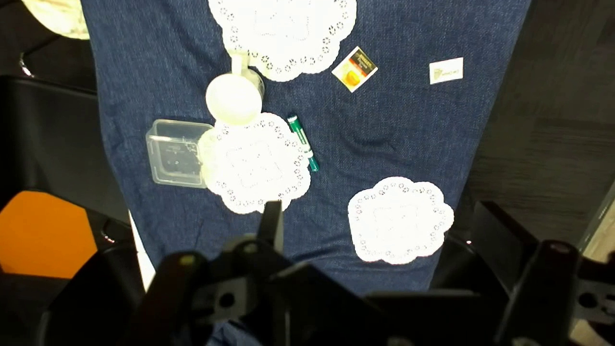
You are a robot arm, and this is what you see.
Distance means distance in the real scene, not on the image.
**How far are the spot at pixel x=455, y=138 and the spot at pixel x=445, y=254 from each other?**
60.5 centimetres.

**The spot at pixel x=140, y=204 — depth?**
82.1 centimetres.

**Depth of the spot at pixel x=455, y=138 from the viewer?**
70.6 centimetres.

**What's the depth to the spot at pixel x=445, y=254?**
117.8 centimetres.

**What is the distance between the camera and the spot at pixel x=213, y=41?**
63.7 centimetres.

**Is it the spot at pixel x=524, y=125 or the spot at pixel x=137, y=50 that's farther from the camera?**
The spot at pixel x=524, y=125.

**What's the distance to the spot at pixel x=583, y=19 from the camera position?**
122.3 centimetres.

